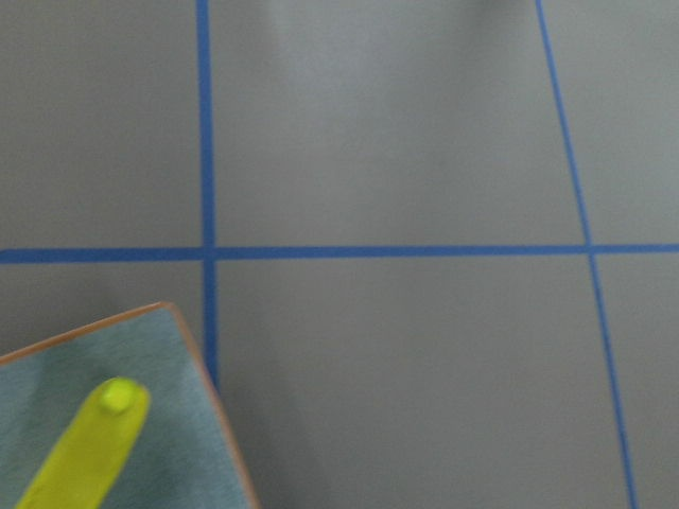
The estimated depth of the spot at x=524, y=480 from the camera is forty-three centimetres.
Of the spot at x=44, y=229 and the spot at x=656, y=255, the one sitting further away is the spot at x=656, y=255.
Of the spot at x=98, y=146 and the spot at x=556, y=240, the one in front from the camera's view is the spot at x=98, y=146.
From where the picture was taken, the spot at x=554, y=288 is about fifty centimetres away.
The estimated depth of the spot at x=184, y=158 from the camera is thirty-eight centimetres.
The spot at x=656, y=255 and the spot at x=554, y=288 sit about seventeen centimetres from each other.
